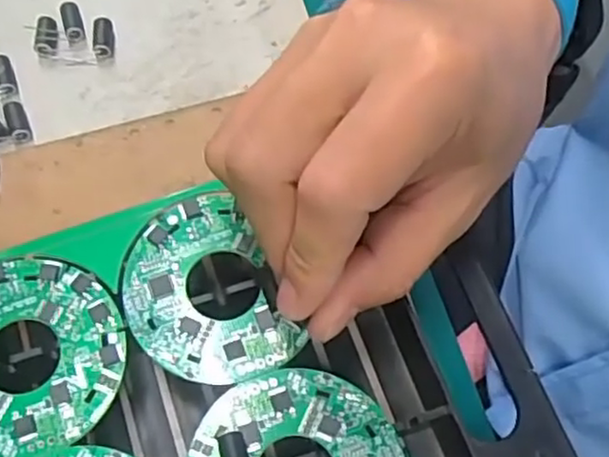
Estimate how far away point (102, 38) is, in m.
0.316
